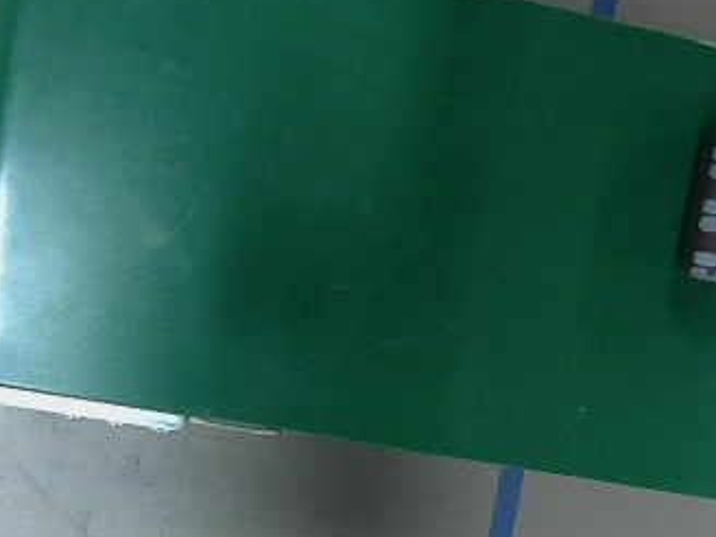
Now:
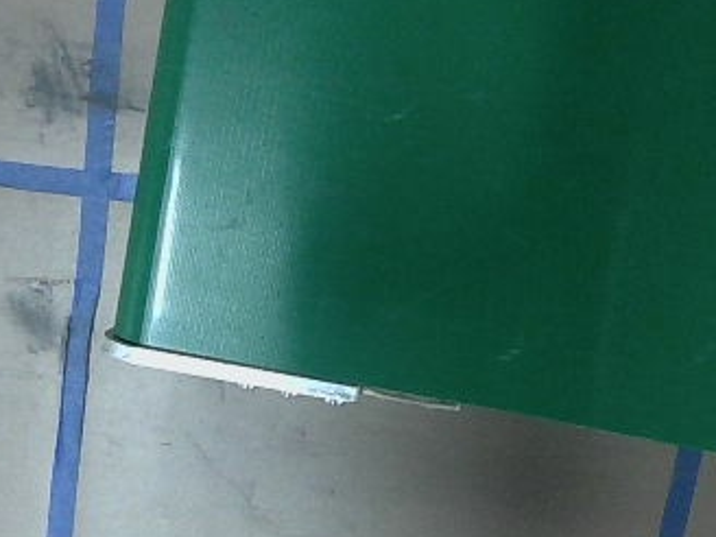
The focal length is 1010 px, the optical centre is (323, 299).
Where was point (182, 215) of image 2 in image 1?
[4, 246]
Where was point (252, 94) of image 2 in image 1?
[73, 128]
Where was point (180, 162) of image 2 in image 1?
[1, 192]
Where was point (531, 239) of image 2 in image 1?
[349, 269]
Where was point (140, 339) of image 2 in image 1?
out of view
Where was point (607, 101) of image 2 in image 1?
[417, 138]
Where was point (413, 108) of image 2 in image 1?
[233, 142]
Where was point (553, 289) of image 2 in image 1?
[370, 317]
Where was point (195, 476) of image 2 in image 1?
[29, 509]
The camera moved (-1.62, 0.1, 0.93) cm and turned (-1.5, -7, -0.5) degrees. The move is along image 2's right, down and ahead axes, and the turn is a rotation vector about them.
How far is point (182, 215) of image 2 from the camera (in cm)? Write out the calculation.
Same point in image 1: (4, 246)
Lens distortion: small
Corrected for the turn = (4, 246) rotated by (1.5, 7, 0.5) degrees = (135, 219)
Parallax in x = 135 − 182 = -47 px
Pixels from centre = 135 − 323 = -188 px
Depth = (focal length × move right − pixels from centre × move ahead) / parallax = (1010 × (-1.62) − (-188) × 0.93) / (-47) = (-1636.2 − (-174.84)) / (-47) = -1461.36 / (-47) = 31.1 cm
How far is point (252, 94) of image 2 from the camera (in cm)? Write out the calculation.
Same point in image 1: (73, 128)
Lens distortion: small
Corrected for the turn = (73, 128) rotated by (1.5, 7, 0.5) degrees = (201, 103)
Parallax in x = 201 − 252 = -51 px
Pixels from centre = 201 − 323 = -122 px
Depth = (focal length × move right − pixels from centre × move ahead) / parallax = (1010 × (-1.62) − (-122) × 0.93) / (-51) = (-1636.2 − (-113.46)) / (-51) = -1522.74 / (-51) = 29.9 cm
